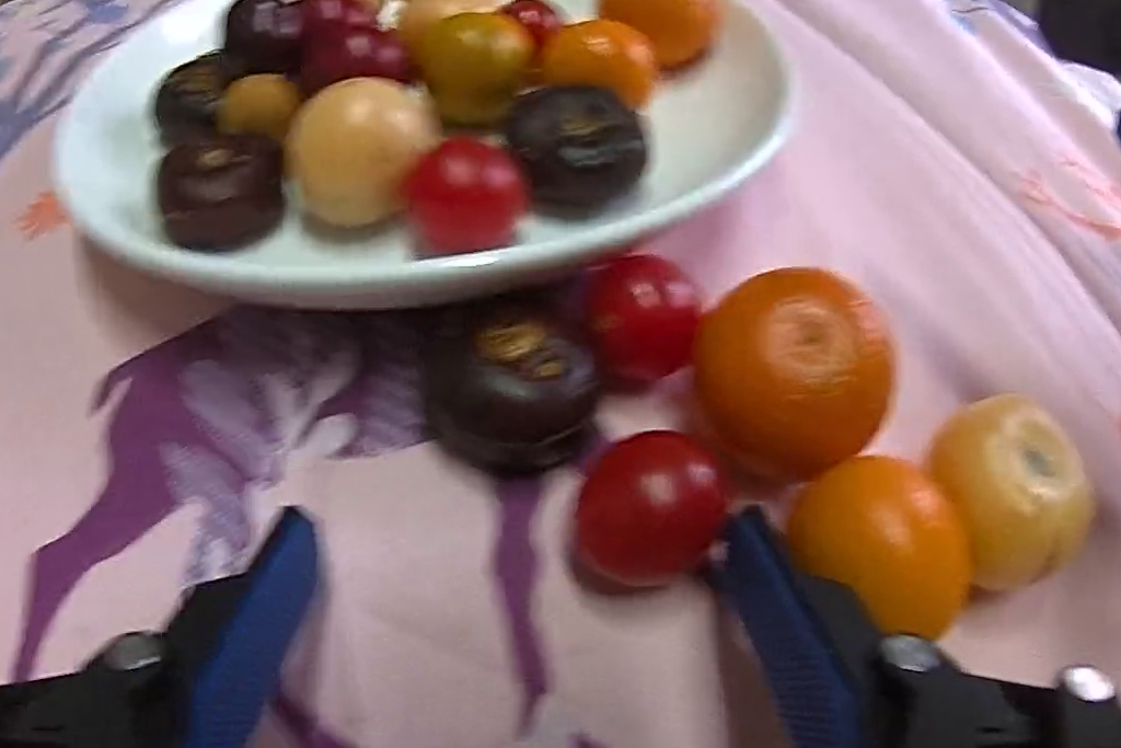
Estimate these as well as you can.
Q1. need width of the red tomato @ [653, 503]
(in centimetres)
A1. 2.7

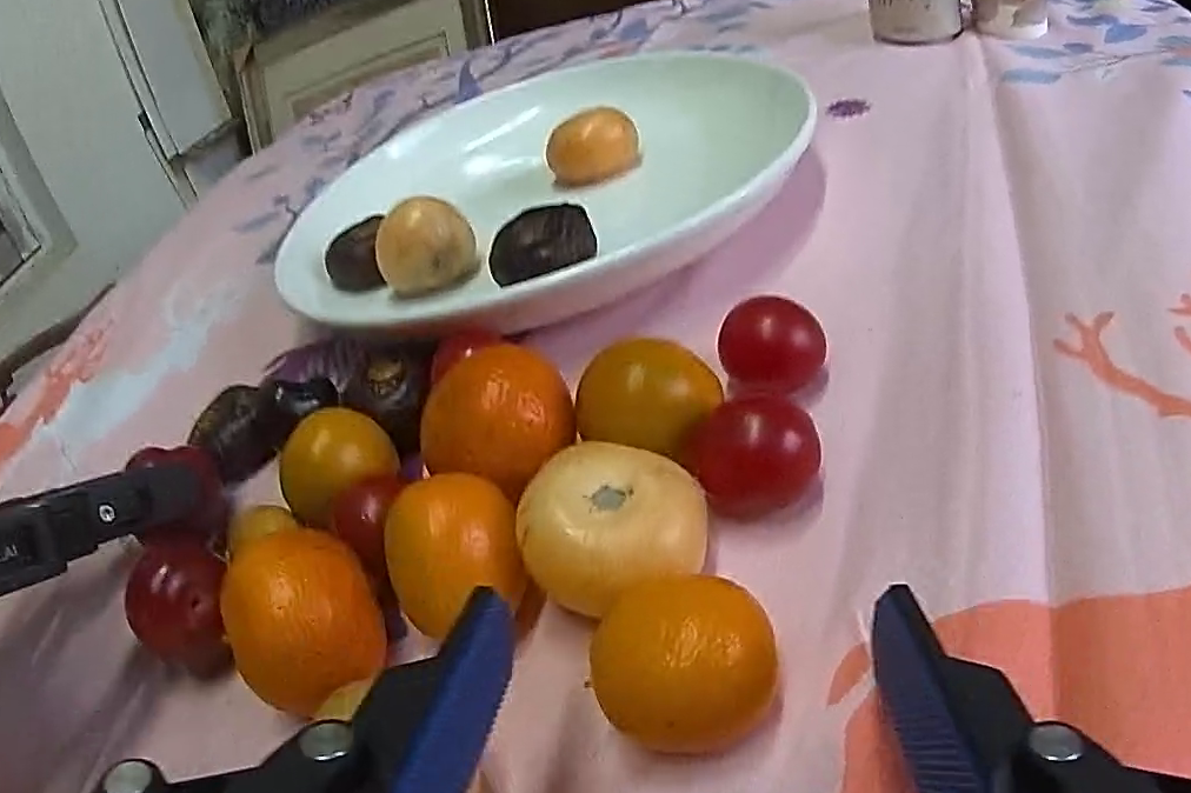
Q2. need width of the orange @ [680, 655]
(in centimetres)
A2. 3.6

